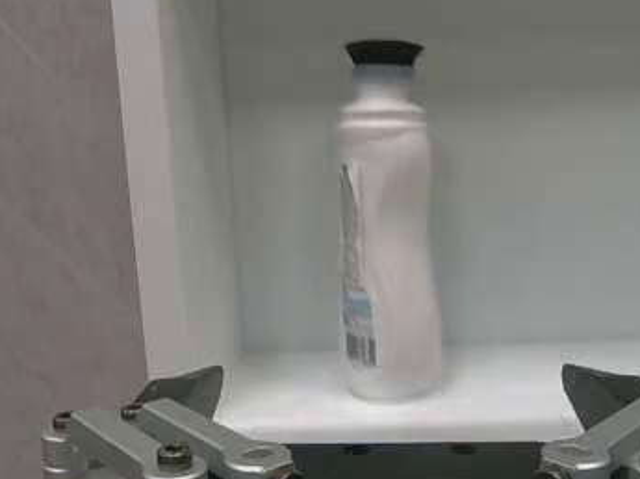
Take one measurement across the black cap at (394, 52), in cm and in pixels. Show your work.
True size ≈ 2.9 cm
Edge pixels: (349, 52), (420, 52)
Size in the image = 420 - 349 = 71 px
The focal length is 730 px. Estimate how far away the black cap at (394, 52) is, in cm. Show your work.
Depth = focal length × true size / size in the image = 730 × 2.9 / 71 = 29.8 cm
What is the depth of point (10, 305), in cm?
39.5
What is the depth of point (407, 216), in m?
0.296
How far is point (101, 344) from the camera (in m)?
0.394
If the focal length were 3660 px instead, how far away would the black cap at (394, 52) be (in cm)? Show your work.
Depth = focal length × true size / size in the image = 3660 × 2.9 / 71 = 149.5 cm
